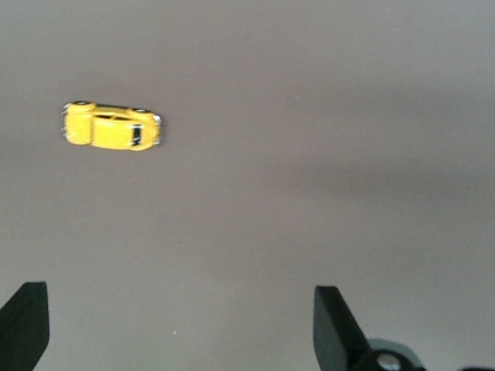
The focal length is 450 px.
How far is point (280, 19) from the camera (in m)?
0.491
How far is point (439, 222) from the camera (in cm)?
55.9
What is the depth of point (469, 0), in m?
0.479
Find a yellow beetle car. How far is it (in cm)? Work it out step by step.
Position in the image: (114, 128)
Endpoints: (63, 120), (161, 133)
Span in the image = sqrt((161 - 63)^2 + (133 - 120)^2) = 99 px
Actual span: about 11.1 cm
Distance from the camera = focal length * actual span / span in the image = 450 * 11.1 / 99 = 50.5 cm
